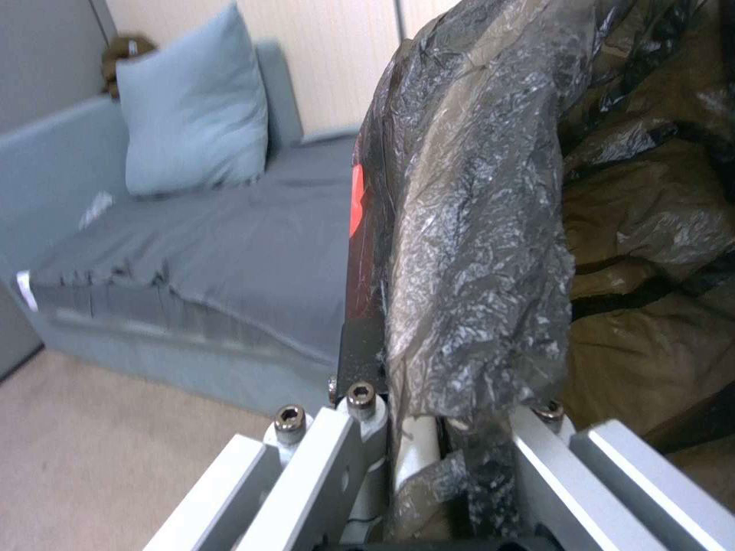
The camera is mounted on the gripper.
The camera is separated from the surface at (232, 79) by 117.2 cm.
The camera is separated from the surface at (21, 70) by 127.1 cm.
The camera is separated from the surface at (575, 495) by 7.0 cm.
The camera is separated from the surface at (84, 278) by 95.1 cm.
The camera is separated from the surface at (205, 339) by 82.7 cm.
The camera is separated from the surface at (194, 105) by 119.6 cm.
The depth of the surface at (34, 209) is 121.2 cm.
